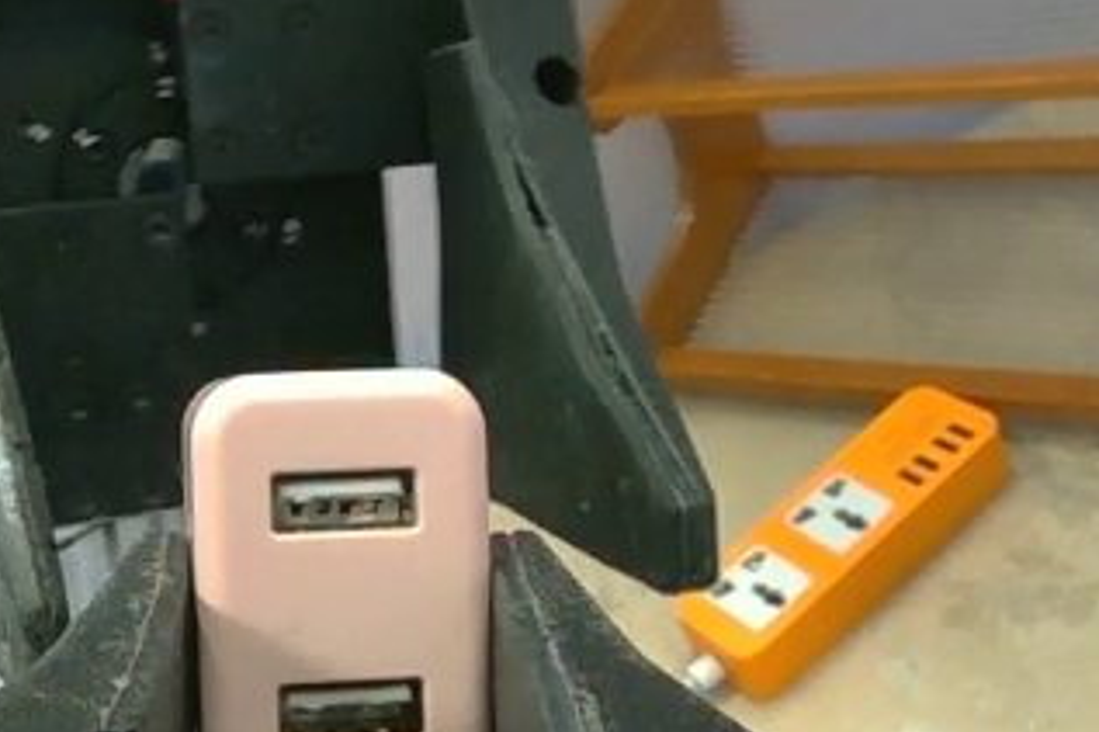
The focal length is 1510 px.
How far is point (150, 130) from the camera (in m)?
0.24
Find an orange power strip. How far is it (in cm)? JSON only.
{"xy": [861, 525], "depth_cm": 63.1}
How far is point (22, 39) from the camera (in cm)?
23.4
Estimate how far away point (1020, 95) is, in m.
0.59
